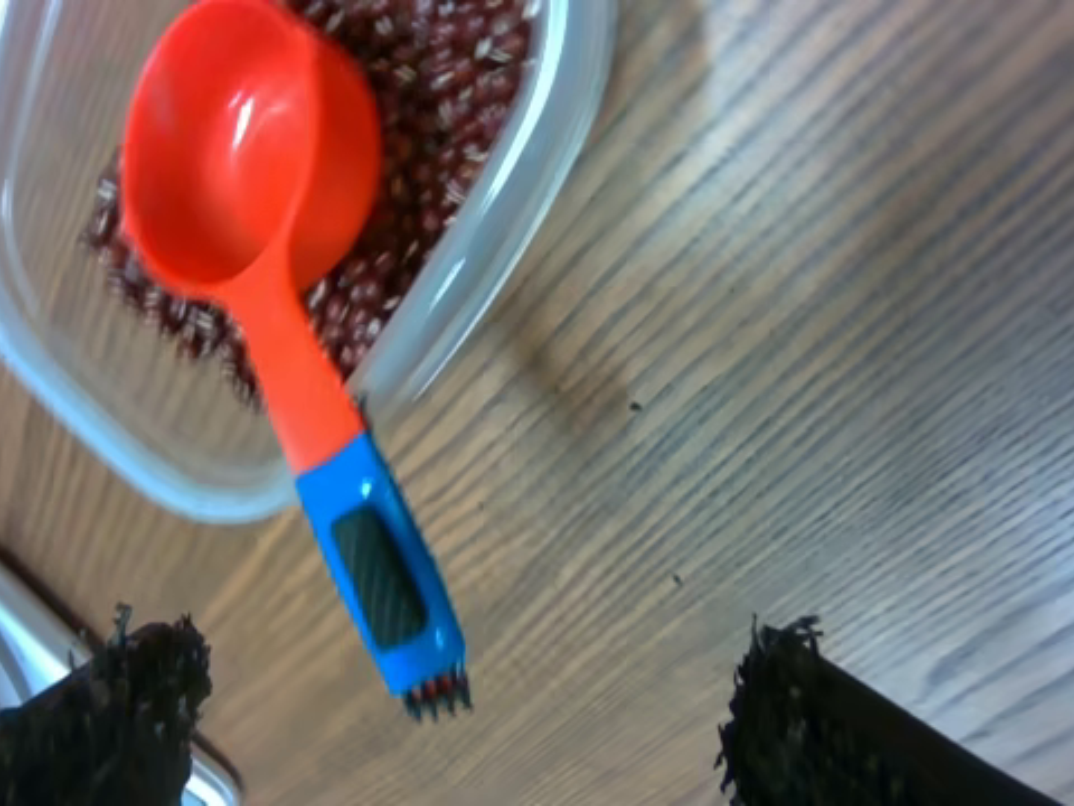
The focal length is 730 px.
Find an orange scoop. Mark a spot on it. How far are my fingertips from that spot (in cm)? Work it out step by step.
Where the fingertips would meet: pixel (475, 666), depth ~ 9.5 cm
Orange scoop: pixel (251, 146), depth ~ 17.3 cm
Ahead = object depth - fingertip depth = 17.3 - 9.5 = 7.8 cm
Right of the fingertips ~ -5.4 cm
Down from the fingertips ~ -9.5 cm
Distance = sqrt(ahead**2 + right**2 + down**2) = sqrt(7.8**2 + (-5.4)**2 + (-9.5)**2) = 13.4 cm
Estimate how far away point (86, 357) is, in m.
0.274
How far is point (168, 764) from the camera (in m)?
0.084
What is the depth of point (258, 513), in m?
0.162
